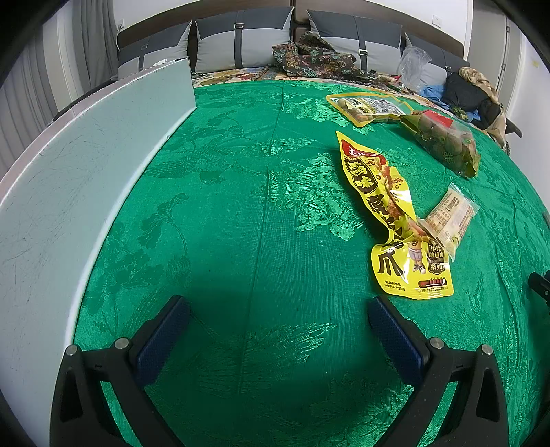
[INFO] the spot at pixel column 129, row 176 camera depth (meters): 0.168
[INFO] the spot at pixel column 219, row 100 or the spot at pixel column 336, row 337 nearer camera: spot at pixel column 336, row 337
[INFO] the spot at pixel column 242, row 110 vs the spot at pixel column 149, row 220 nearer: spot at pixel column 149, row 220
